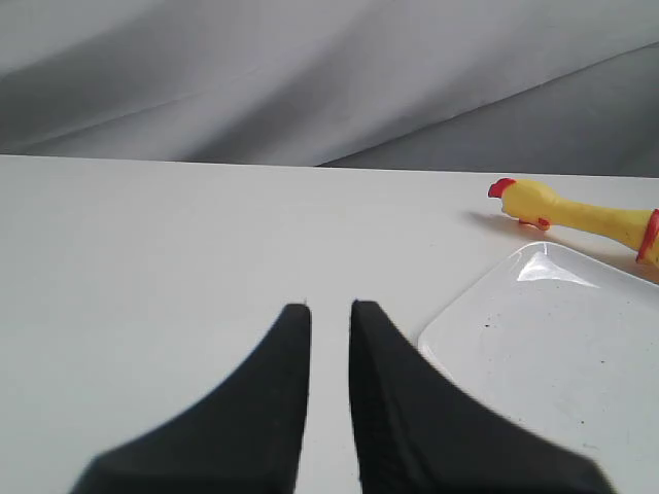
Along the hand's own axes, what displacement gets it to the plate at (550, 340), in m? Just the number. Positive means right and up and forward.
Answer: [+0.170, -0.150, +0.236]
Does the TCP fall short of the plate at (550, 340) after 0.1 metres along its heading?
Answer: yes
